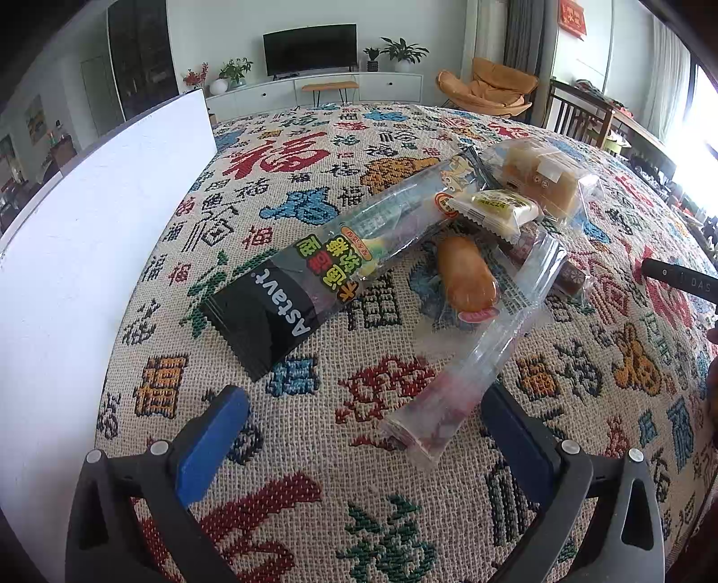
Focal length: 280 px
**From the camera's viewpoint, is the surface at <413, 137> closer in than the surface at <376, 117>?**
Yes

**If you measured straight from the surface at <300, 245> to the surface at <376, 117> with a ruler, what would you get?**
About 35.8 centimeters

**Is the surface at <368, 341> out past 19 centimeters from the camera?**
No

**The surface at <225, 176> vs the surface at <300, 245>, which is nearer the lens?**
The surface at <300, 245>

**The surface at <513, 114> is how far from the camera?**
About 131.4 centimeters

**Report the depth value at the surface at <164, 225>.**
About 19.4 centimeters

